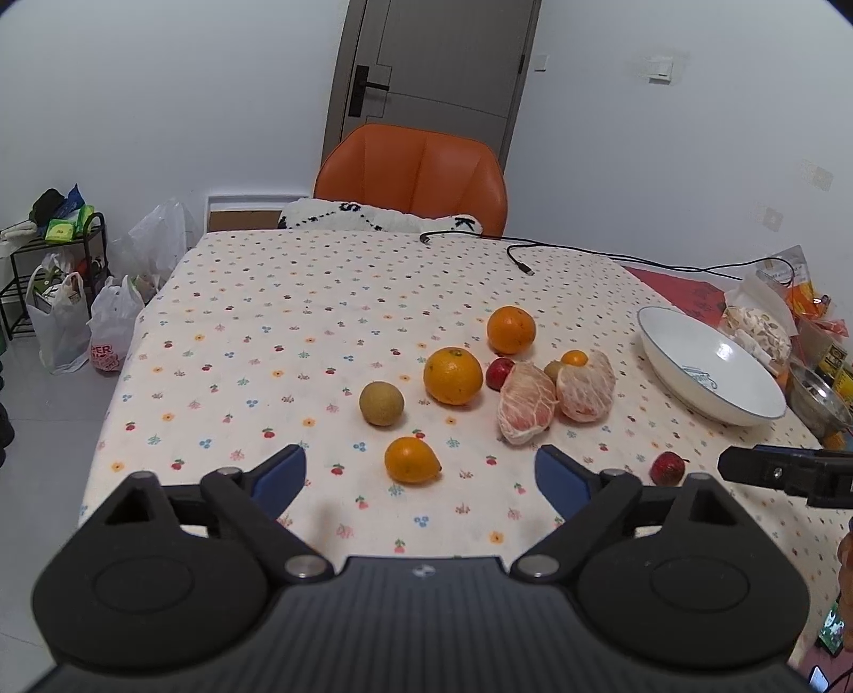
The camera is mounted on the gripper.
| distance camera to the tan round fruit at 380,403 (cm) | 22.9 |
| farther object (the white plate | the red fruit at 499,369) | white plate |
| object width the tan round fruit at 380,403 (cm) | 2.7 |
| 3D dist the small orange fruit at 511,328 to the tan round fruit at 380,403 (cm) | 14.0 |
